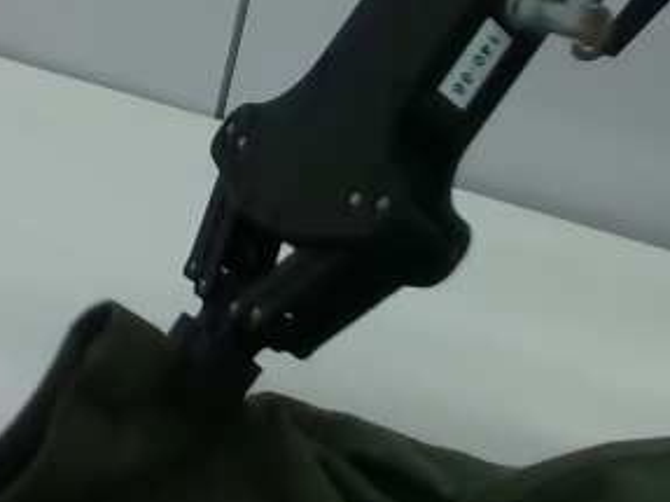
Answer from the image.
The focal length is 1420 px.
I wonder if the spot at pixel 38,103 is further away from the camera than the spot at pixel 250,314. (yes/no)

Yes

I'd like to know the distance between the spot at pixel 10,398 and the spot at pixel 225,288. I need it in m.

About 0.13 m

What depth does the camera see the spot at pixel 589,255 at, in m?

About 0.79 m

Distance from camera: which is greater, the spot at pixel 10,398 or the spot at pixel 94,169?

The spot at pixel 94,169

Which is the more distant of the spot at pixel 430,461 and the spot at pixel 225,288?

The spot at pixel 430,461

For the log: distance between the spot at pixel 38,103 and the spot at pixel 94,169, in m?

About 0.10 m

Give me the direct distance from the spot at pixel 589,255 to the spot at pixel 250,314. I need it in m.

About 0.44 m

